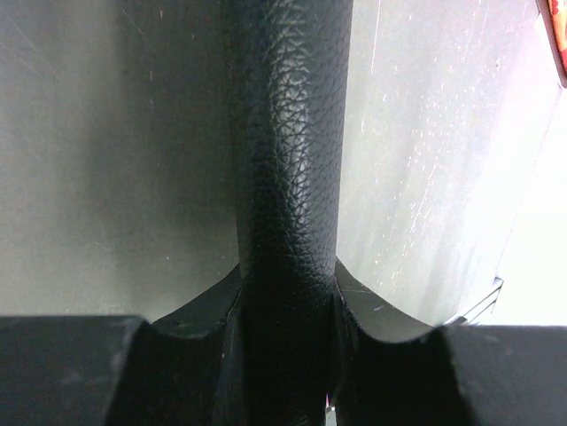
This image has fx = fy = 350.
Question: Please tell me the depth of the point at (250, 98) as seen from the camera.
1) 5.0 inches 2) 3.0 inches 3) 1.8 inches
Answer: 2)

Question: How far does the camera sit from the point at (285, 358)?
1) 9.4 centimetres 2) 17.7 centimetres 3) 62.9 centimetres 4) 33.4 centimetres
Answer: 1)

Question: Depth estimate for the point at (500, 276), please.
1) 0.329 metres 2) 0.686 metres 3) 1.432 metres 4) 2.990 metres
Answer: 2)

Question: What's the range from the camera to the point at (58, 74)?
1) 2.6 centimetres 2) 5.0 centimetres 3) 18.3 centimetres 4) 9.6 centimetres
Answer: 4)

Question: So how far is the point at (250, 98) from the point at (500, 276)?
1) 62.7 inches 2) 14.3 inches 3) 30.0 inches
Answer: 3)

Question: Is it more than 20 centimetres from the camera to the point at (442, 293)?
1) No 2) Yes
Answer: 2)

